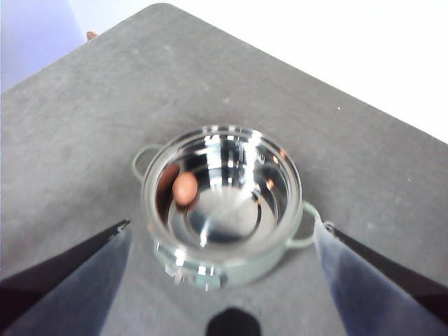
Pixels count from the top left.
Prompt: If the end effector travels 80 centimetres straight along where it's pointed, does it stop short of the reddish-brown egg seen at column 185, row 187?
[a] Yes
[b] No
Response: b

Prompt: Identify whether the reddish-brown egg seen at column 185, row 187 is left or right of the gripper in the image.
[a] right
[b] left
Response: b

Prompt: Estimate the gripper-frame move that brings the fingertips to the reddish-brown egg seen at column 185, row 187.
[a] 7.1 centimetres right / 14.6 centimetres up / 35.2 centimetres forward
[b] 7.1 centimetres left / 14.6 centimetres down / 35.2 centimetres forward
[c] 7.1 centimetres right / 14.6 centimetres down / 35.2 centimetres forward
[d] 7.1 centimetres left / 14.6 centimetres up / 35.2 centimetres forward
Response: b

